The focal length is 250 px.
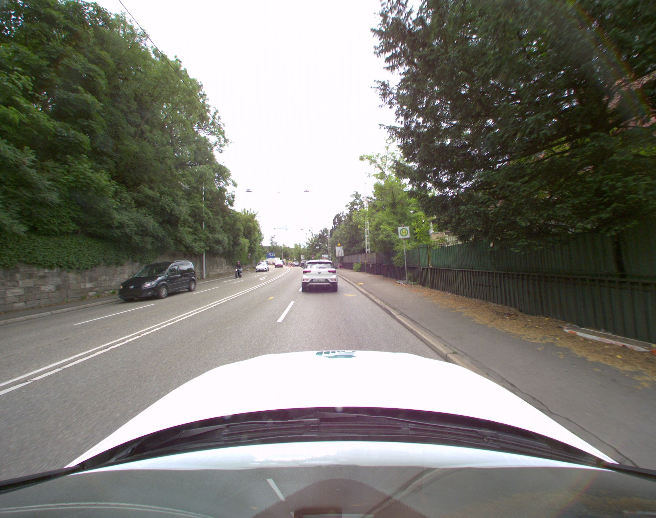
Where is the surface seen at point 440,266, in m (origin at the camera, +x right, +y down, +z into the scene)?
(4.27, 0.34, 9.71)

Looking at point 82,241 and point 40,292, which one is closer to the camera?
point 40,292

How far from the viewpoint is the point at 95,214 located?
42.6 feet

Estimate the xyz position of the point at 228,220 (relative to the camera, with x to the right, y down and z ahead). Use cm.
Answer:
(-1207, -423, 2852)

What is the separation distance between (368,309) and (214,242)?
69.9ft

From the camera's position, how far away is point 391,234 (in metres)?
15.6

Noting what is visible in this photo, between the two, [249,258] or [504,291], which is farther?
[249,258]

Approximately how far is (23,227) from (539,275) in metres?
15.7

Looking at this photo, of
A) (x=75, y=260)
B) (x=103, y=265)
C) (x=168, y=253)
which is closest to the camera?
(x=75, y=260)

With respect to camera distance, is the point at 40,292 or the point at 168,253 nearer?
the point at 40,292

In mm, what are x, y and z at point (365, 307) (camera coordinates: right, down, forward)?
(1069, 1582, 7924)

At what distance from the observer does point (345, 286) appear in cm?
1461

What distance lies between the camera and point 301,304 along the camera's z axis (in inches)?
334

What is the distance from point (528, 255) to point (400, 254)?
339 inches

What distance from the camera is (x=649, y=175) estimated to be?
360cm

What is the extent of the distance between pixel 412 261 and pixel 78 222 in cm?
1684

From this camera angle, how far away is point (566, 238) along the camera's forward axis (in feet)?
14.1

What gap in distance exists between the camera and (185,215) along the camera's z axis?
59.7 feet

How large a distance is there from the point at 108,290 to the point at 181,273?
398cm

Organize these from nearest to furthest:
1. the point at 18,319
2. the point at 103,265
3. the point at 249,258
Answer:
the point at 18,319 → the point at 103,265 → the point at 249,258

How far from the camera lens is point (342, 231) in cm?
3882

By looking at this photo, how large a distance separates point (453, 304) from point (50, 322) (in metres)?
12.2

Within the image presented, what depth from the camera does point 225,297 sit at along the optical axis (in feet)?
34.9
